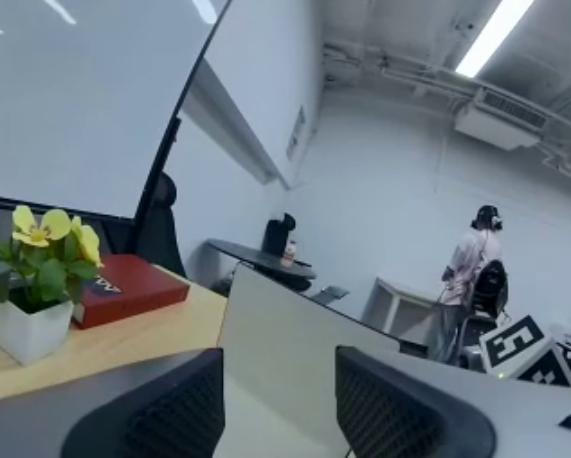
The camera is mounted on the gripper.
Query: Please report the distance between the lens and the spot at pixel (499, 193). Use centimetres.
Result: Around 309.7 cm
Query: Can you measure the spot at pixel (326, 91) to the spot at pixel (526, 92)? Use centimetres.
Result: Around 265.3 cm
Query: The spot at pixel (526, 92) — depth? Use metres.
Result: Around 2.468 m
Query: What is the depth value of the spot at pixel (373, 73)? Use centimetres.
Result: Around 309.5 cm
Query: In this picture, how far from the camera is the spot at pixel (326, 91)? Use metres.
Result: Around 3.525 m
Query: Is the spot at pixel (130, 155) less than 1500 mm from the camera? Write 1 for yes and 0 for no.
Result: 1
